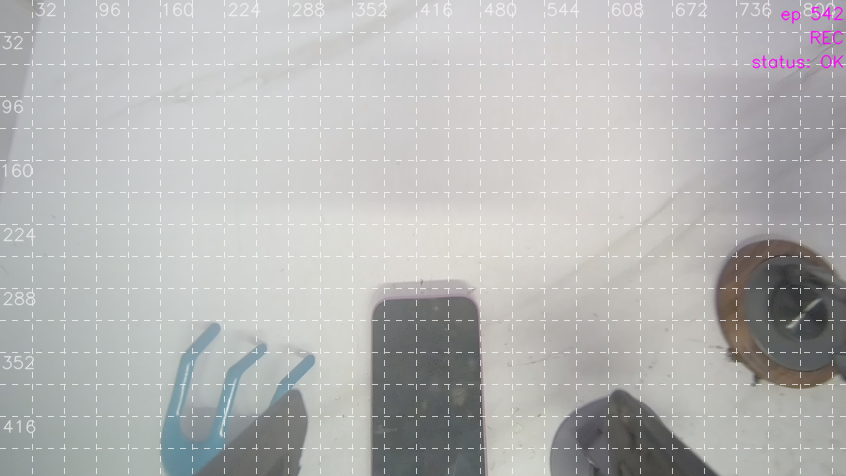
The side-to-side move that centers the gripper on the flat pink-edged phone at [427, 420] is 0.8 inches to the left.
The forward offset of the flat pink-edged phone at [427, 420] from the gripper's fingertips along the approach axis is 2.7 inches.
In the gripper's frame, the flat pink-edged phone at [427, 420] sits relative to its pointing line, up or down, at 4.3 inches down.
